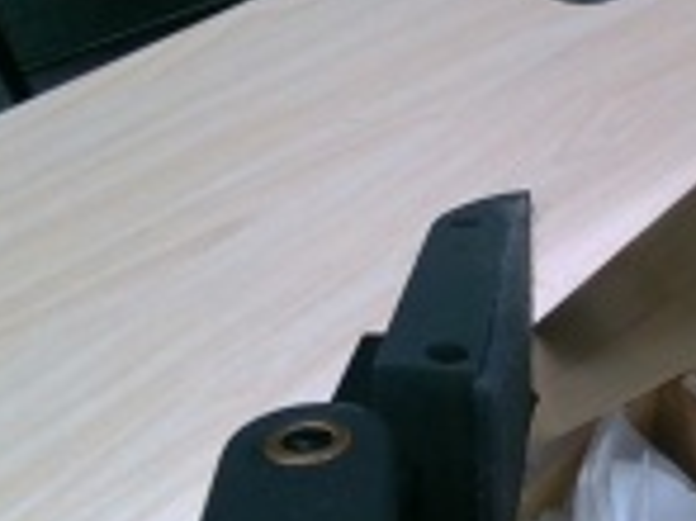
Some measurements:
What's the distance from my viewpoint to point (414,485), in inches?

about 3.0 in

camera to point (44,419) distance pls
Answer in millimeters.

about 359 mm

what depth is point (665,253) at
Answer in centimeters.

about 8.7 cm

